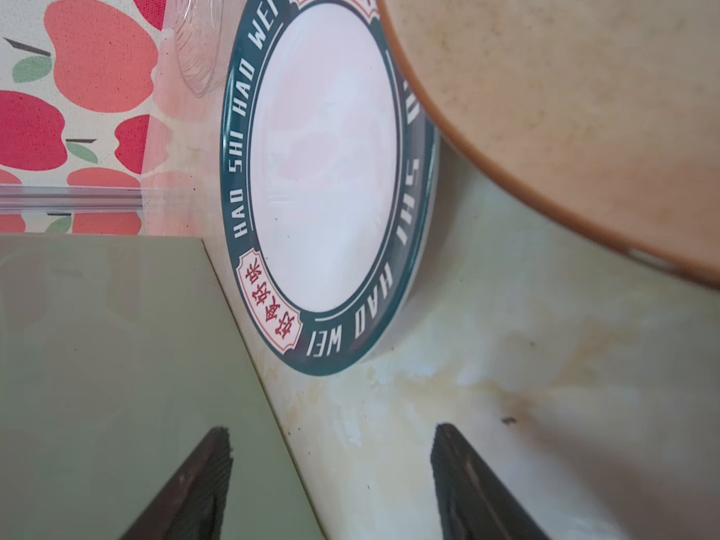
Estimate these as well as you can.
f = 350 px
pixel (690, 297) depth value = 0.074 meters
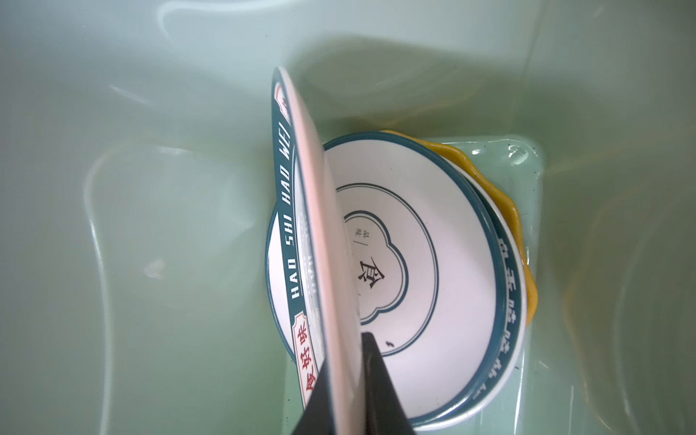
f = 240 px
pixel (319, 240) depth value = 0.074 meters
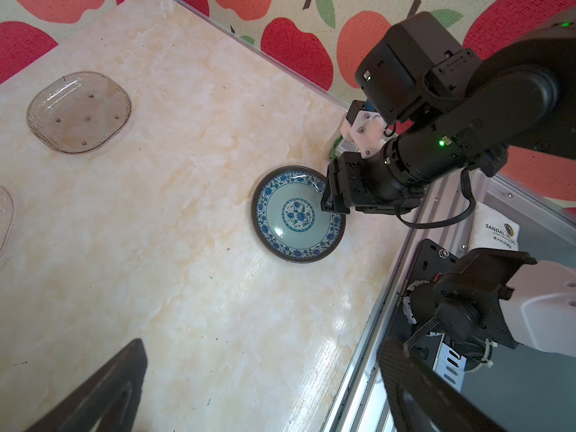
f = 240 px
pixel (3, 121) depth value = 0.346 meters
